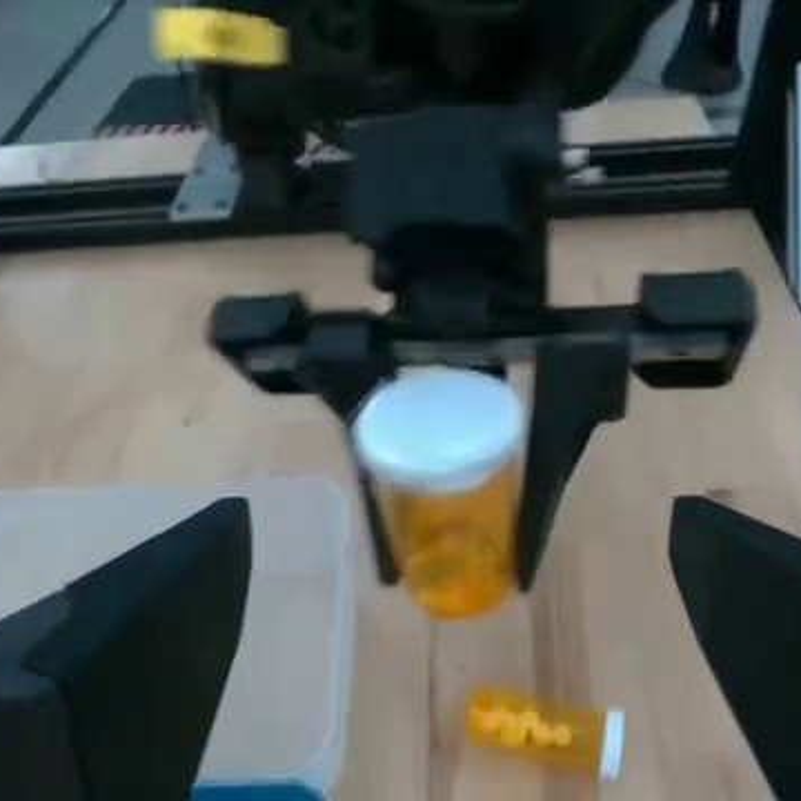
Input: If you rotated the image a full 360 degrees, which side of the amber pill bottle at pixel (441, 423) would the white cap at pixel (612, 737) be on, left or right?
Output: right
Input: If someone looked at this image through the back of the sheet, on which side of the amber pill bottle at pixel (441, 423) would they see the white cap at pixel (612, 737), left or right?
Output: left
